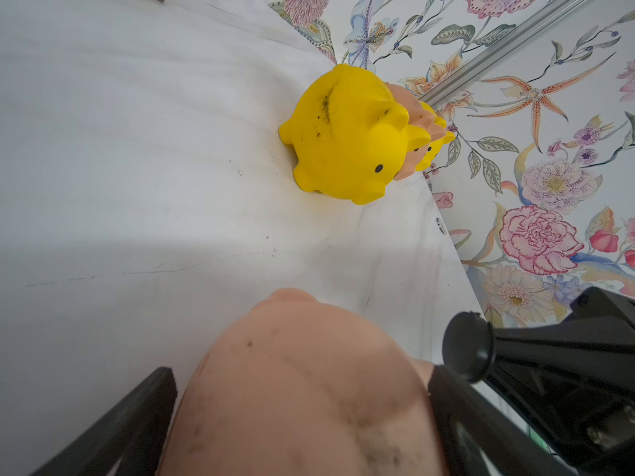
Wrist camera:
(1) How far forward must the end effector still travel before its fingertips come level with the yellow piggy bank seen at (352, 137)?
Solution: 154 mm.
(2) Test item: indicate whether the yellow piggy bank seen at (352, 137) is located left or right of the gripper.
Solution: Right.
